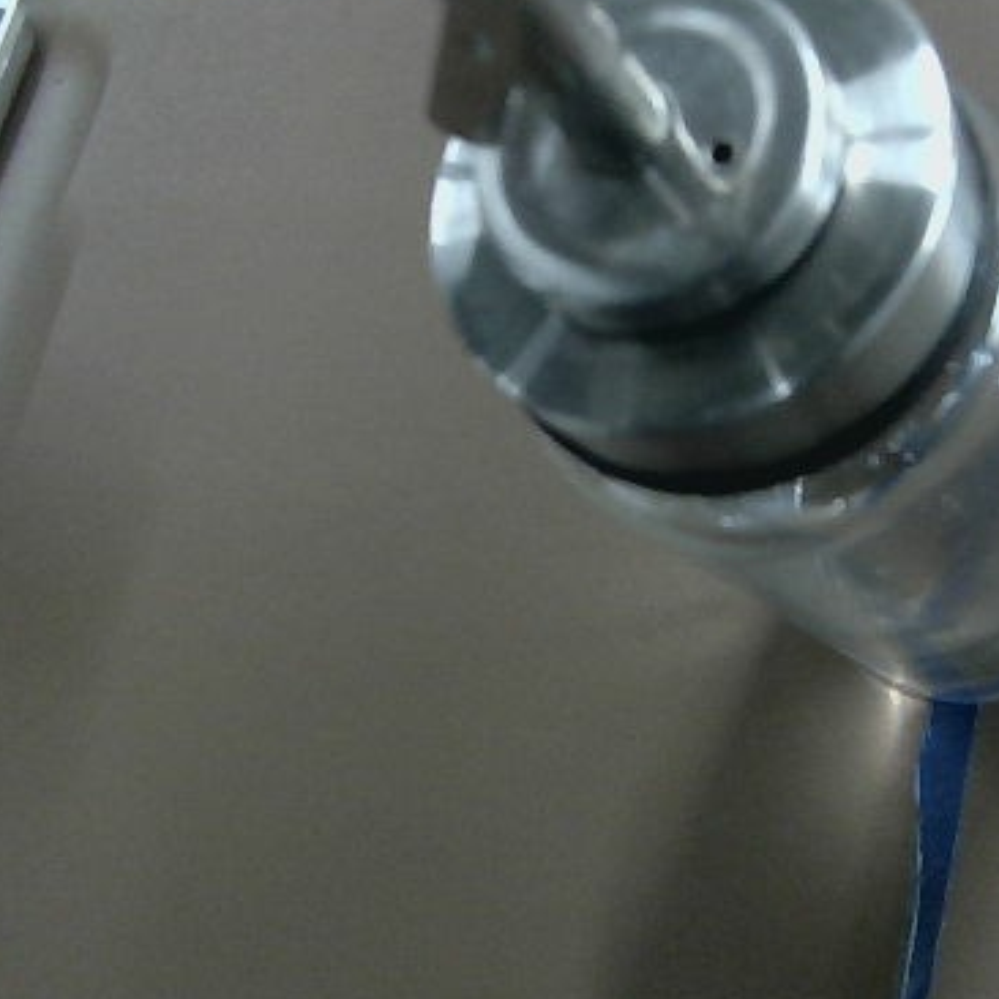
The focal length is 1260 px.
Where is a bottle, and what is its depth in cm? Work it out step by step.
Pixel: (735, 247)
Opposite edges: (483, 363), (930, 40)
Size in pixels = √((930 − 483)² + (363 − 40)²) = 551 px
Physical size ≈ 5.0 cm
Depth = focal length × physical size / size in pixels = 1260 × 5.0 / 551 = 11.4 cm
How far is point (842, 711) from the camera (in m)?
0.26
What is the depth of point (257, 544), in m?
0.33
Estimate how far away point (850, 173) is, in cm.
10.8
